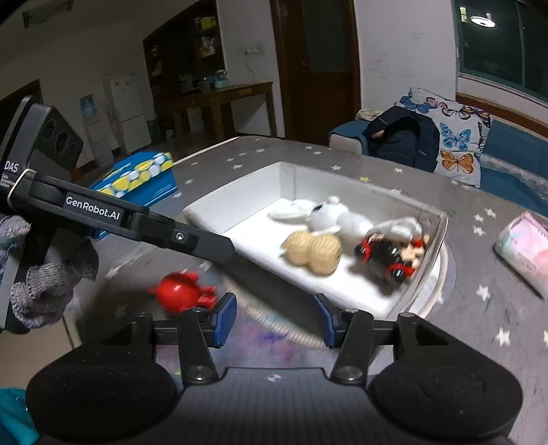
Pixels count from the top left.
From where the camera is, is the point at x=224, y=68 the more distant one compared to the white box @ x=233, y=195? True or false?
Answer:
true
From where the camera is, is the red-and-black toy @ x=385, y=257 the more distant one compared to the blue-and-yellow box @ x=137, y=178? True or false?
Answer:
false
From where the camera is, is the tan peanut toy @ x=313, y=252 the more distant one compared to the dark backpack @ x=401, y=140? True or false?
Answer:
false
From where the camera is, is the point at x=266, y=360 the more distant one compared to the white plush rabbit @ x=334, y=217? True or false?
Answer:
false
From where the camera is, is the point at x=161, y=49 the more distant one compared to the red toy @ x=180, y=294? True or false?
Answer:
true
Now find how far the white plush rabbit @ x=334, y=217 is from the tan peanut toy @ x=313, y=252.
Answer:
around 0.061 meters
